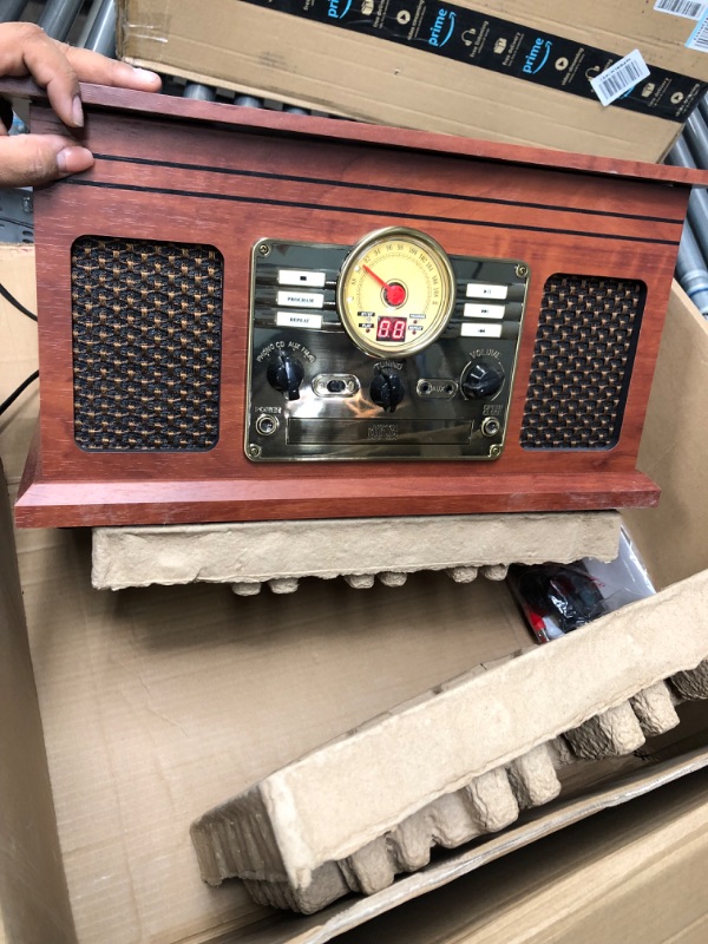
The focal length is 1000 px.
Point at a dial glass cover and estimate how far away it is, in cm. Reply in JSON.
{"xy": [395, 292], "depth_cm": 66.8}
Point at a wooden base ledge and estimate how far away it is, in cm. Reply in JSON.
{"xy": [318, 500], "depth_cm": 68.6}
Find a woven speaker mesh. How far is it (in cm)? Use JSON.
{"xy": [146, 345], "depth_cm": 63.9}
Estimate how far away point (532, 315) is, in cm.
70.4
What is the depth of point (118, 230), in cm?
60.7
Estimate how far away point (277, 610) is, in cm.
87.4
